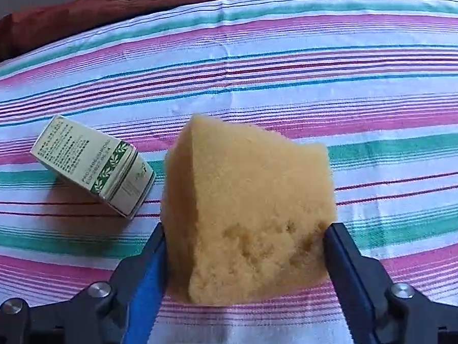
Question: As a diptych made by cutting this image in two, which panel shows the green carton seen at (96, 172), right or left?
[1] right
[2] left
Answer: [2] left

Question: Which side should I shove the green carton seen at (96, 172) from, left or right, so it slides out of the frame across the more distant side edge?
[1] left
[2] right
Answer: [1] left

